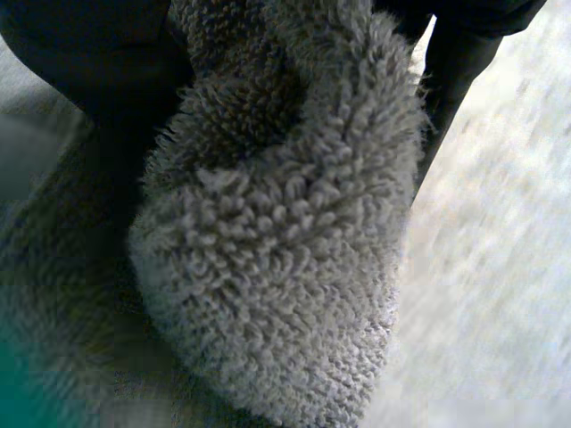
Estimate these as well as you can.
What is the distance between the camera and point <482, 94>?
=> About 58.2cm from the camera.
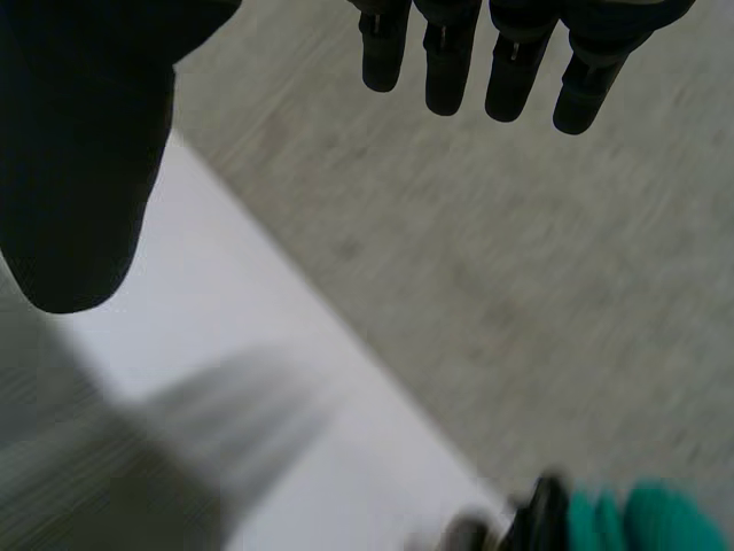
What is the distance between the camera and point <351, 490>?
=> About 35.6cm from the camera.
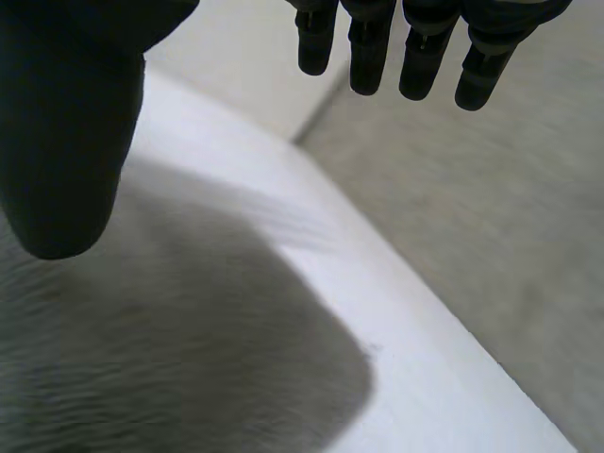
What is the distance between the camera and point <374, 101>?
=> About 80.4cm from the camera.
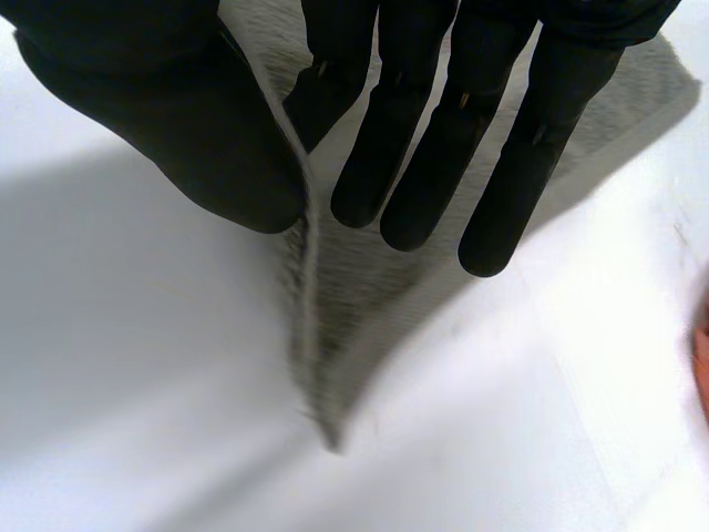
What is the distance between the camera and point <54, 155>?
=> About 15.0cm from the camera.
